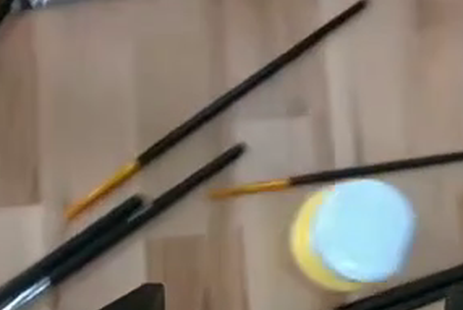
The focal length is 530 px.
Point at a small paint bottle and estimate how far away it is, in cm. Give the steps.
Pixel: (352, 231)
Edge pixels: (338, 184), (369, 283)
Size in the image = √((369 − 338)² + (283 − 184)²) = 104 px
Physical size ≈ 2.7 cm
Depth = focal length × physical size ÷ size in the image = 530 × 2.7 ÷ 104 = 13.8 cm
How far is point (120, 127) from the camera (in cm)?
23.7
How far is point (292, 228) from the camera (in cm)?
23.5
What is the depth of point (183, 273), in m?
0.23
